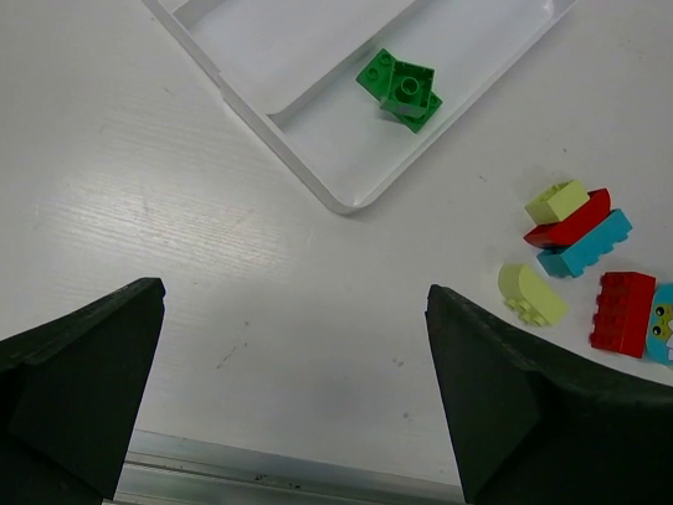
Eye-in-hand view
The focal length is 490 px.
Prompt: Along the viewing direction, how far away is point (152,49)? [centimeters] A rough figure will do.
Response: 35 centimeters.

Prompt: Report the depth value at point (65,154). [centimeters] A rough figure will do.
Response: 34 centimeters.

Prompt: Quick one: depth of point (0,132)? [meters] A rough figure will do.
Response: 0.33 meters.

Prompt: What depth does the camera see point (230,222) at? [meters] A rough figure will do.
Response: 0.36 meters.

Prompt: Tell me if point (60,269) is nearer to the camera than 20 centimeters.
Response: No.

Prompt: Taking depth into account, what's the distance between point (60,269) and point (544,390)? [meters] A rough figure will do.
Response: 0.35 meters.

